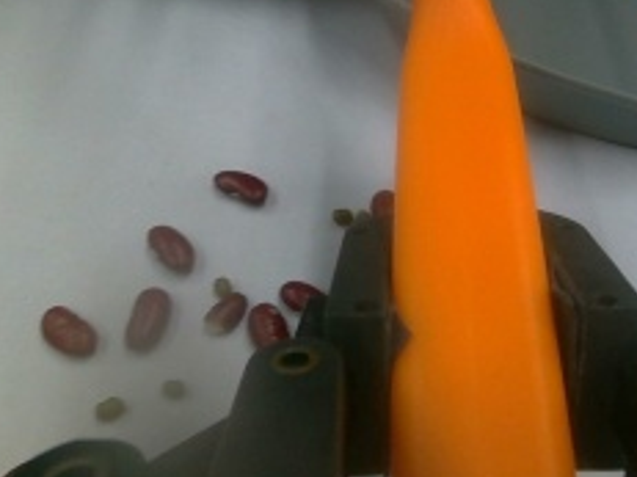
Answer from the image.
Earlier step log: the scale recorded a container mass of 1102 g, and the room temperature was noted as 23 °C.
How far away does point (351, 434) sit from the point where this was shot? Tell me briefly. About 7.9 centimetres.
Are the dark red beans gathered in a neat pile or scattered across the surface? The dark red beans are scattered loosely across the surface.
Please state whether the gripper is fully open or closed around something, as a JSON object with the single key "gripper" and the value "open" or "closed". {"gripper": "closed"}
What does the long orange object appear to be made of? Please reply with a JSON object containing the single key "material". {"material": "plastic"}
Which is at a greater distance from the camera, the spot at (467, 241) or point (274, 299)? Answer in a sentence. Point (274, 299) is the more distant one.
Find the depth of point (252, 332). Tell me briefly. Roughly 14.9 centimetres from the viewpoint.
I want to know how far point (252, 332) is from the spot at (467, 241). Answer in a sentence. It's about 7.8 centimetres.
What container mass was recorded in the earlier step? 1102 g
